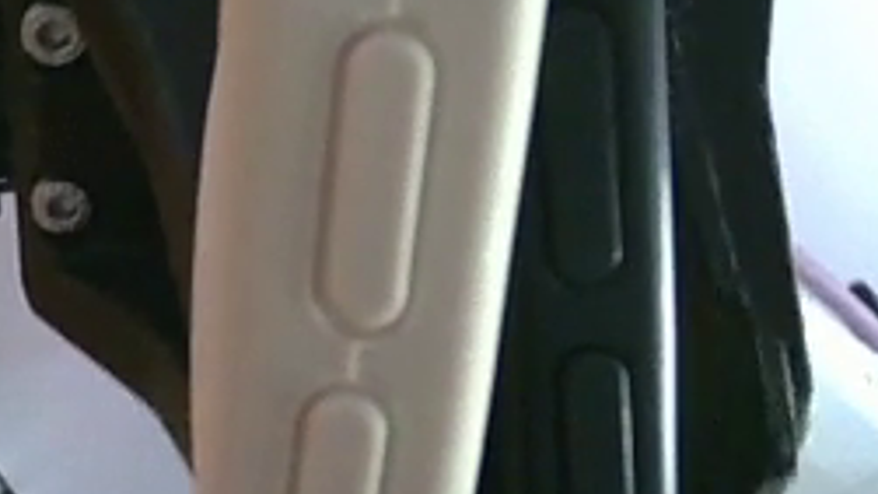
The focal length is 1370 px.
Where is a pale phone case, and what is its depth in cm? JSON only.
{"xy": [379, 197], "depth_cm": 5.3}
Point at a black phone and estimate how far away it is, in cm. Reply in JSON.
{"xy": [606, 373], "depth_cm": 6.9}
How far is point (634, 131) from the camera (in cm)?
6.8
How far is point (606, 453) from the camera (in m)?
0.07
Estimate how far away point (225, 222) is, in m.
0.06
